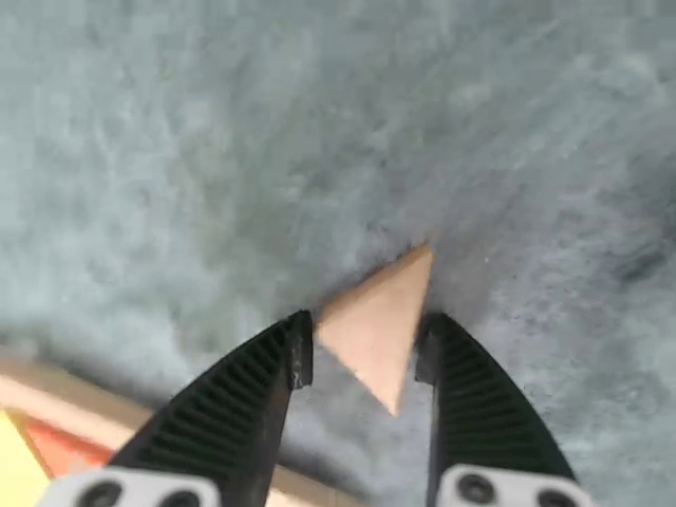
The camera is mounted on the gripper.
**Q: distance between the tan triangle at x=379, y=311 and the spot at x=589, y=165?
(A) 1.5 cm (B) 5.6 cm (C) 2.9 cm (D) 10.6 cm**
(B)

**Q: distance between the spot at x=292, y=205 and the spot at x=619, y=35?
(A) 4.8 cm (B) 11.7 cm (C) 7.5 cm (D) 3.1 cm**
(C)

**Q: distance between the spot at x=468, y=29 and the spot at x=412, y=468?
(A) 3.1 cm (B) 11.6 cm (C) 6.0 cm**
(B)

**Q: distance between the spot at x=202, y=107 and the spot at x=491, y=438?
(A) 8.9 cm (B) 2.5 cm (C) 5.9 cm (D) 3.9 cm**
(A)

